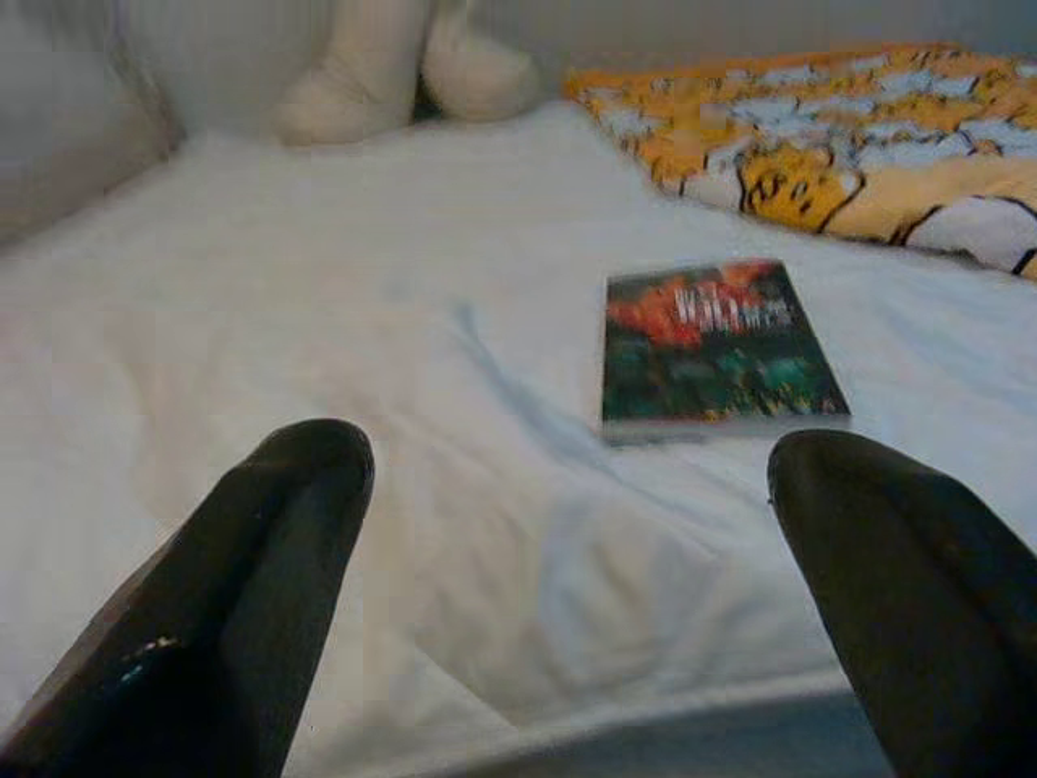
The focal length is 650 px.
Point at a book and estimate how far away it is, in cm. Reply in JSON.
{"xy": [715, 347], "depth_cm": 43.8}
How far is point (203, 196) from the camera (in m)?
0.942
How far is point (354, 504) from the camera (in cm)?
9.6
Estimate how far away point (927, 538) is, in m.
0.068
